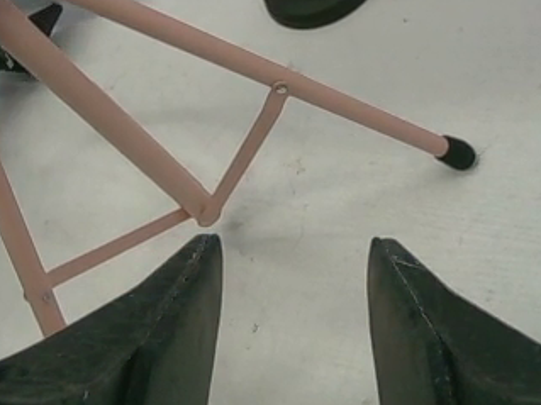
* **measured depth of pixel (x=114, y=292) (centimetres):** 52.9
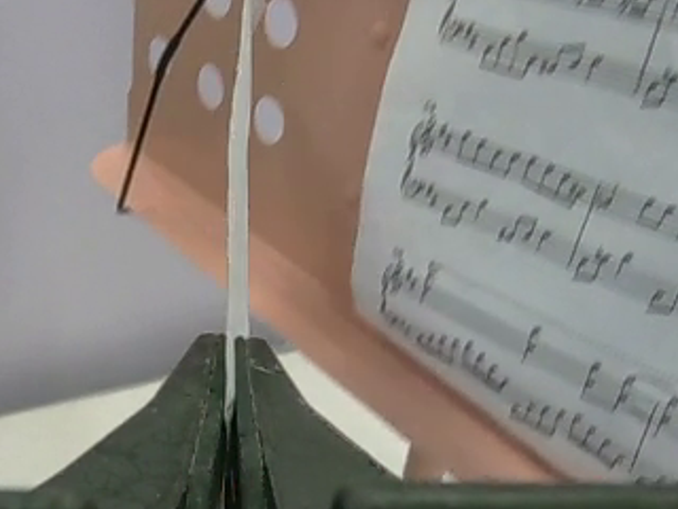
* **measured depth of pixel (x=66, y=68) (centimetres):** 74.9
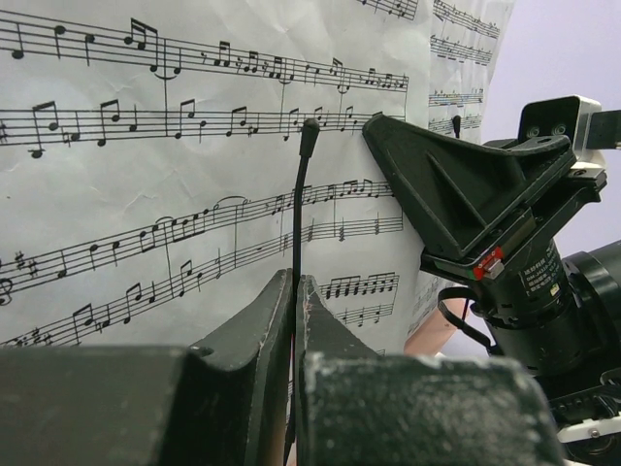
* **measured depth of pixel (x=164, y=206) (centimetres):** 12.8
